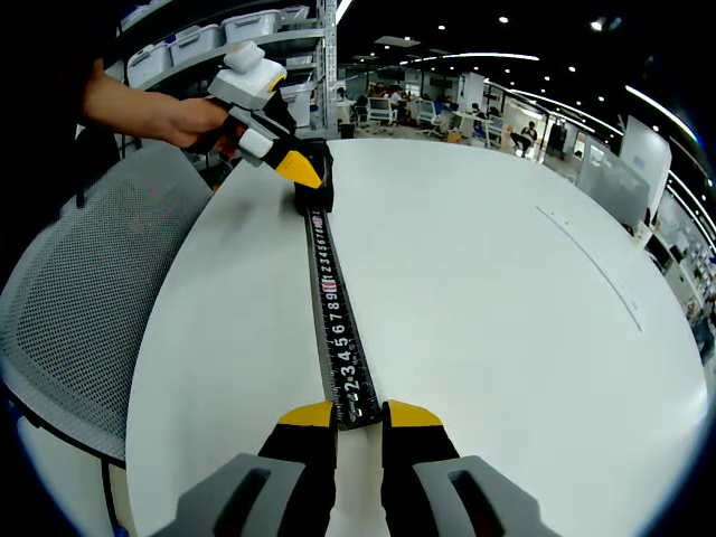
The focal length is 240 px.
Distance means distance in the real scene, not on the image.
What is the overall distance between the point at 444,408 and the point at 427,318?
2.74 inches

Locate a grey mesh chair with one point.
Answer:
[78, 324]

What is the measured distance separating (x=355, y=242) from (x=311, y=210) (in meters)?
0.070

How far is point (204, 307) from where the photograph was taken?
0.170 meters

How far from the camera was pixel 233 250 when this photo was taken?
22.3 cm

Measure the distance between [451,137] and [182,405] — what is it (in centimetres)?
474.6

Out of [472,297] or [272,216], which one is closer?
[472,297]

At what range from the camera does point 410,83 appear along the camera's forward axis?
3.761 meters

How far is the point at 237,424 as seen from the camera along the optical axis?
11.2 centimetres

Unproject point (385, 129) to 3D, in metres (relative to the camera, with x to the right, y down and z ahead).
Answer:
(0.442, -2.967, 3.824)

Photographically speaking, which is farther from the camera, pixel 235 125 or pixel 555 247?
pixel 555 247

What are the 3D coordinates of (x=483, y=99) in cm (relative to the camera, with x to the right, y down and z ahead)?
(262.9, -400.6, 343.1)

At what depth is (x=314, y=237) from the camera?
21.8 cm

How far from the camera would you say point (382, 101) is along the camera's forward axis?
3.262 m

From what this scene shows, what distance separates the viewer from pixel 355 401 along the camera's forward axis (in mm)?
107

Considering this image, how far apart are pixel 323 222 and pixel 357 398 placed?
182mm

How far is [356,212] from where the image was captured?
0.895 feet

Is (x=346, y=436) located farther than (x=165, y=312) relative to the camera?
No
